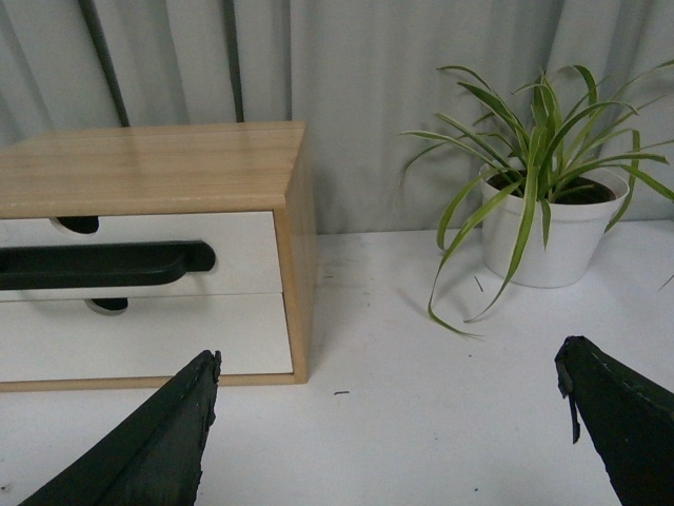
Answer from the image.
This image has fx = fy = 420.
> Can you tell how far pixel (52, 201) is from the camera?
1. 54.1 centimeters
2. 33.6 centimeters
2
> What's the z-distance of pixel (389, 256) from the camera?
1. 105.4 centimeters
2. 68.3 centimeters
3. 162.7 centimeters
2
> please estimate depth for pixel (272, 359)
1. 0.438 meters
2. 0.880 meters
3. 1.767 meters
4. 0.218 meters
1
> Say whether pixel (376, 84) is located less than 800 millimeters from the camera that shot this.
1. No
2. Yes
2
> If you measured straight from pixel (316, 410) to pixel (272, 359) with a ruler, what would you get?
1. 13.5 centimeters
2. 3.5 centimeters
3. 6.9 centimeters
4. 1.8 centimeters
3
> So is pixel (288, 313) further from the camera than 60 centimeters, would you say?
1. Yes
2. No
2
